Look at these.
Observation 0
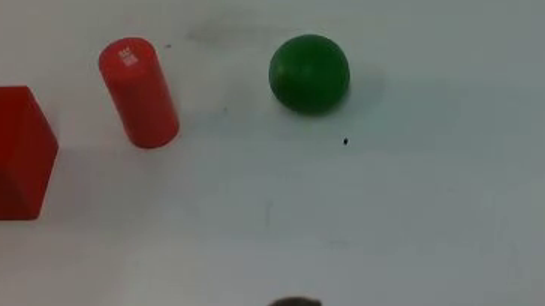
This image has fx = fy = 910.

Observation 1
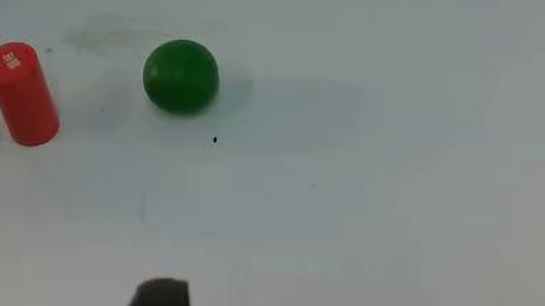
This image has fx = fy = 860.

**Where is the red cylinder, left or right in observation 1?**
left

